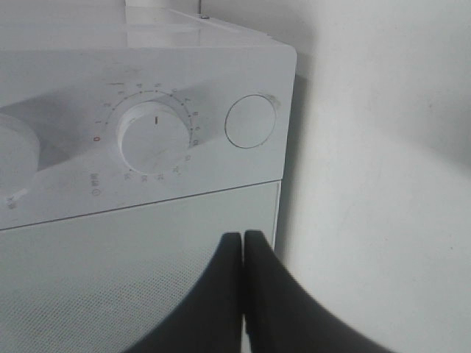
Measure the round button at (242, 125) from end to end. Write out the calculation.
Actual size ≈ 3.4 cm
Edges: (225, 134), (273, 110)
Size in pixels = √((273 - 225)² + (134 - 110)²) = 54 px
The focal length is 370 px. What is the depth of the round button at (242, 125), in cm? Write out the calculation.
Depth = focal length × actual size / size in pixels = 370 × 3.4 / 54 = 23.3 cm
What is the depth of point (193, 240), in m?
0.255
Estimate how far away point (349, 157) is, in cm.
20.8
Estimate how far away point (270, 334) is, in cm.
7.1
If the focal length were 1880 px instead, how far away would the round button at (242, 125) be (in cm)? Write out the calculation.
Depth = focal length × actual size / size in pixels = 1880 × 3.4 / 54 = 118.4 cm
